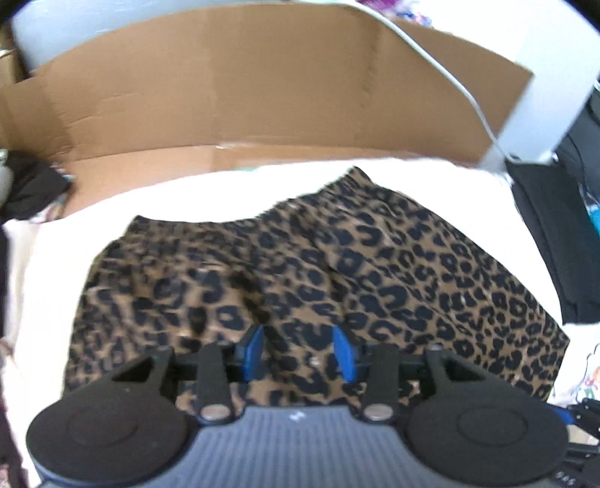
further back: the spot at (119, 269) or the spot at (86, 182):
spot at (86, 182)
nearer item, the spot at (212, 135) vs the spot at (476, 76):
spot at (476, 76)
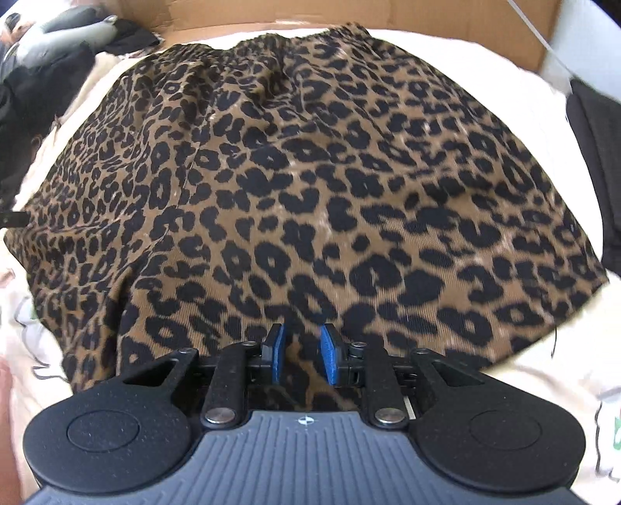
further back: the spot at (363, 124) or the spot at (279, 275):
spot at (363, 124)
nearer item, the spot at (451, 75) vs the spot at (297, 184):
spot at (297, 184)
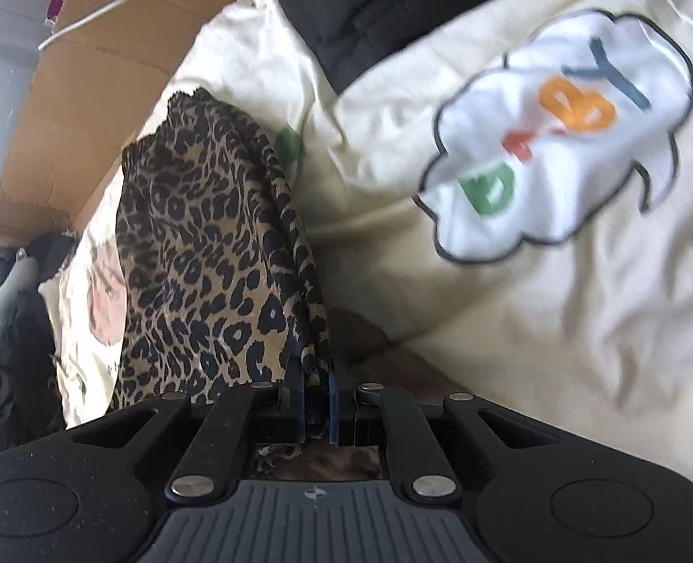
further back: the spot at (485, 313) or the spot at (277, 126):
spot at (277, 126)
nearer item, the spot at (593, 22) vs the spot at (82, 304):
spot at (593, 22)
